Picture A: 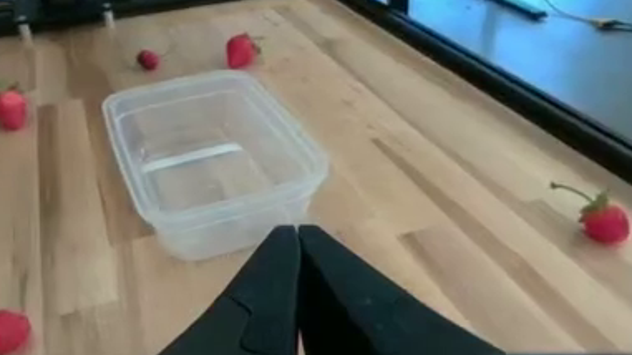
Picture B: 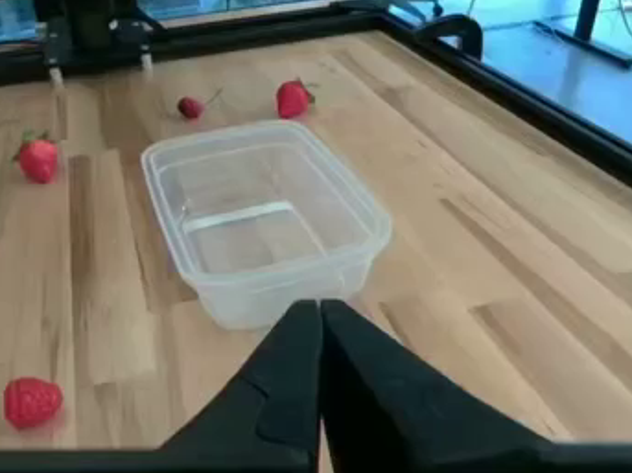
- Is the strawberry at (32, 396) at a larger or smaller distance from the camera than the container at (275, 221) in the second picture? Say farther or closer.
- Closer.
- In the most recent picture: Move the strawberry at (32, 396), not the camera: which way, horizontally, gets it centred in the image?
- Right.
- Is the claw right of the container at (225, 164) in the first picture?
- Yes.
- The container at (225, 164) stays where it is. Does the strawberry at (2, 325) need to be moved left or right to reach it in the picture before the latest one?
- Right.
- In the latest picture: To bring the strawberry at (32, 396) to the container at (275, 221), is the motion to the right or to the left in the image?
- Right.
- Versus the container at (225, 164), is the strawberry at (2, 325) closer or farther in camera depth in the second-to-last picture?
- Closer.
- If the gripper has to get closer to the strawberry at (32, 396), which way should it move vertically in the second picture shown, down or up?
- Down.
